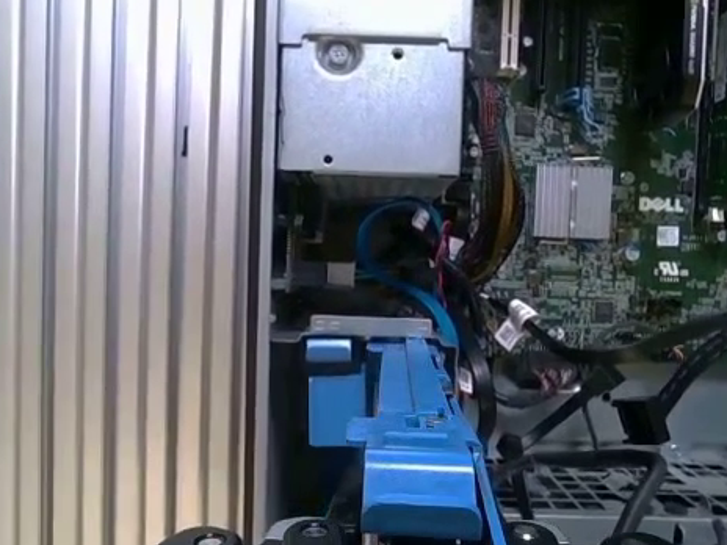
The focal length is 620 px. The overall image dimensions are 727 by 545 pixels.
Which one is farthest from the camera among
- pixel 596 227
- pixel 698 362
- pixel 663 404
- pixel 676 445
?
pixel 676 445

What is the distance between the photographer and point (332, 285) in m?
0.276

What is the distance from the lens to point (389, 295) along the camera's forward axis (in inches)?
11.34

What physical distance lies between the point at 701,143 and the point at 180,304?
0.319 m

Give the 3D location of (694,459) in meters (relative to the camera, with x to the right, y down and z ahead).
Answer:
(0.202, 0.114, 0.371)

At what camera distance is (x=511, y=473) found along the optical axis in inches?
11.28

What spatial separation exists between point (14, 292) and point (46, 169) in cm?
7.7

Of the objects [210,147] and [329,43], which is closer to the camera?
[329,43]

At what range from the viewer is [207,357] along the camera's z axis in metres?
0.376

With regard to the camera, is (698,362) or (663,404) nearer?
(663,404)

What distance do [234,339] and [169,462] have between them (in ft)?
0.285

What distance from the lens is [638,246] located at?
358 mm

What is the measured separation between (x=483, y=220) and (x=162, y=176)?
0.653ft

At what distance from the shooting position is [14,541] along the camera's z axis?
375 mm

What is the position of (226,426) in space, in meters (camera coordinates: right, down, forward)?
(-0.084, 0.095, 0.376)

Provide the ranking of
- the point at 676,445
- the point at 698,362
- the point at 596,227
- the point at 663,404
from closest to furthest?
the point at 663,404, the point at 698,362, the point at 596,227, the point at 676,445

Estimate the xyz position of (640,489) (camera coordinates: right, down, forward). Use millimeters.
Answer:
(83, 65, 183)

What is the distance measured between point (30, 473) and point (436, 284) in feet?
0.931

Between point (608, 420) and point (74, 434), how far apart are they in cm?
32.9

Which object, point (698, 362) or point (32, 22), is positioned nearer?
point (698, 362)

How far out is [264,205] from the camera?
0.208 m

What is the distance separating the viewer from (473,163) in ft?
1.167

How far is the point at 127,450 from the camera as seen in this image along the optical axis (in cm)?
37.6
